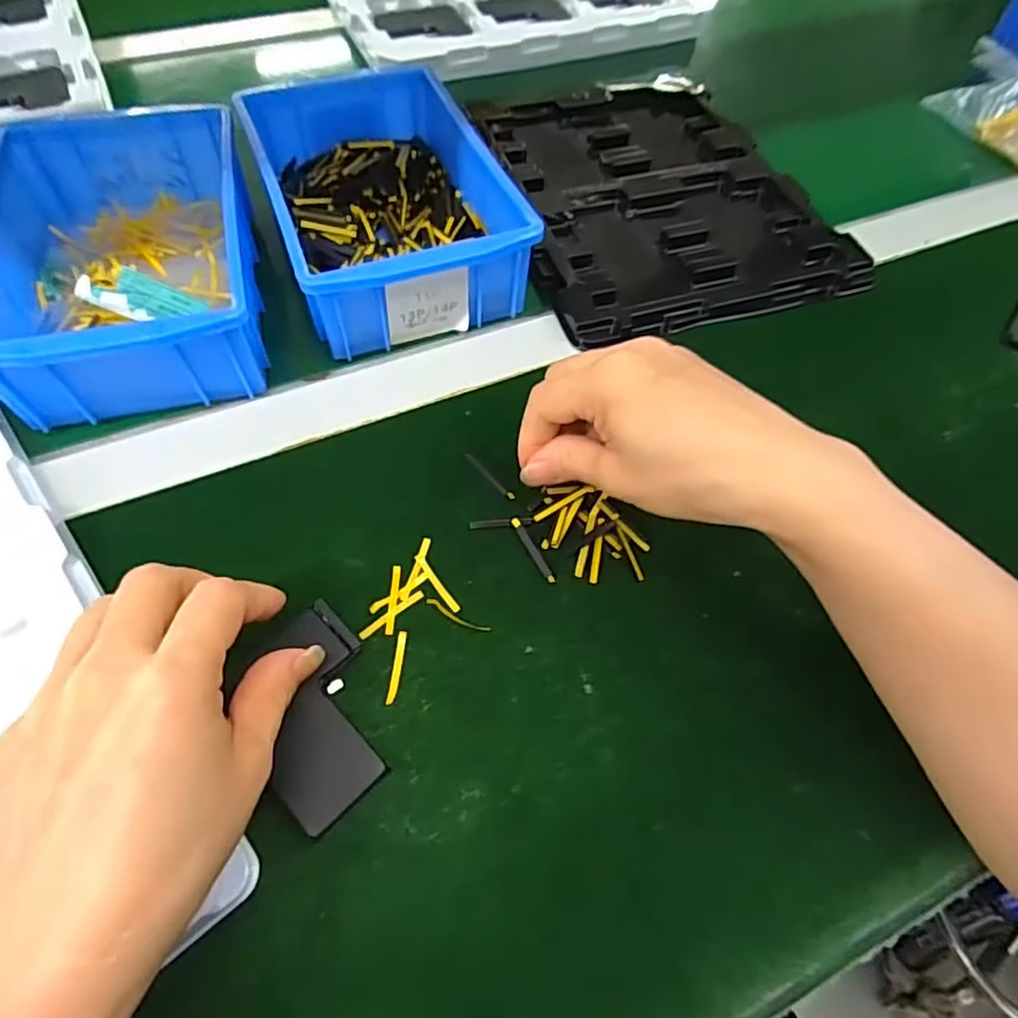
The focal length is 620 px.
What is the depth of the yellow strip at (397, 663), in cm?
27.1
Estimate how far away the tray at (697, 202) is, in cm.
46.1
